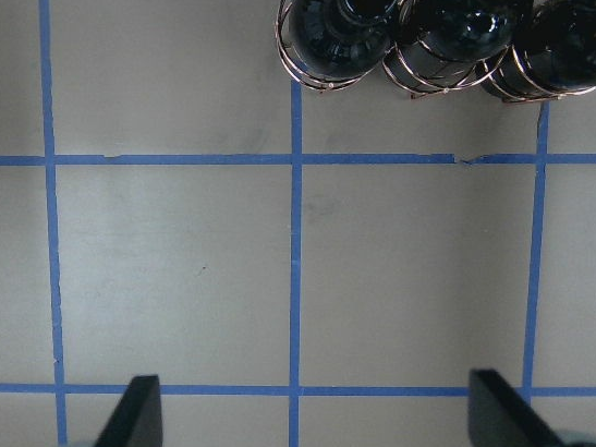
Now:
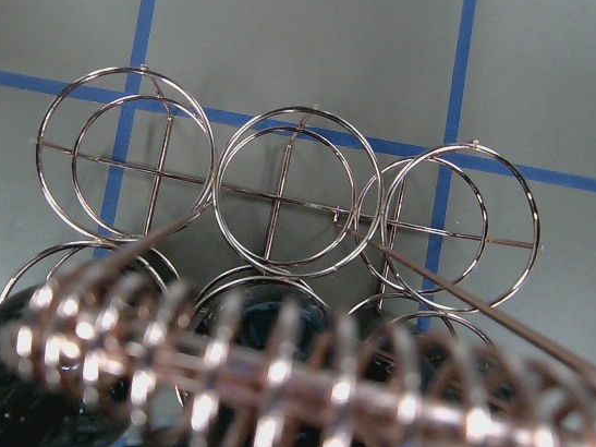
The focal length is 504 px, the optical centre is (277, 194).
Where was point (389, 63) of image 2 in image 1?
out of view
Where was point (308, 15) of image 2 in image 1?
out of view
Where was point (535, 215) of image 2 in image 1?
out of view
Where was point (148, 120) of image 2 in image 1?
out of view
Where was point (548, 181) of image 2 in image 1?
out of view
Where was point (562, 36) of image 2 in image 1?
out of view
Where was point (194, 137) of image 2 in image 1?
out of view
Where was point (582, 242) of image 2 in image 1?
out of view
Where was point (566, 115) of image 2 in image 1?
out of view
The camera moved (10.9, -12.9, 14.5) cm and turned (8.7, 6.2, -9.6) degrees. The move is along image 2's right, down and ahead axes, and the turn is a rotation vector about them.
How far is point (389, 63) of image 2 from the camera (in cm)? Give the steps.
In image 1: out of view, so can't triangulate
Depth by eye: about 37.4 cm
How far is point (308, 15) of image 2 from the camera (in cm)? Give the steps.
In image 1: out of view, so can't triangulate
Depth by eye: about 37.0 cm
